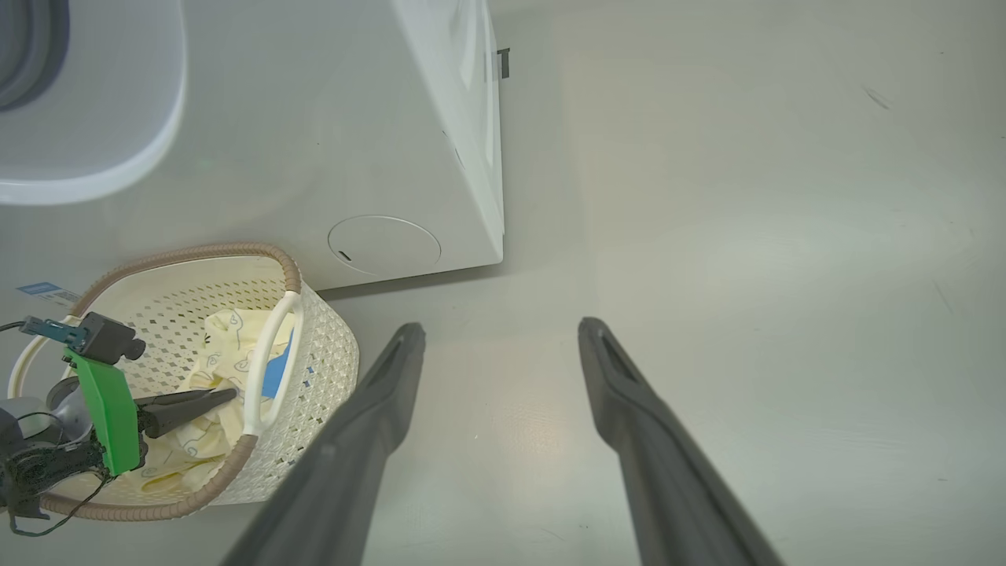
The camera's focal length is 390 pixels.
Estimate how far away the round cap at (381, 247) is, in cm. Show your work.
Physical size ≈ 10.8 cm
Edges: (328, 247), (440, 247)
Apparent size = 440 - 328 = 112 px
Depth = focal length × physical size / apparent size = 390 × 10.8 / 112 = 37.6 cm
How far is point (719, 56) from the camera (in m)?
0.54
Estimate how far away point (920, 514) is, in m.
0.27
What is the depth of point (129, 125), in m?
0.27
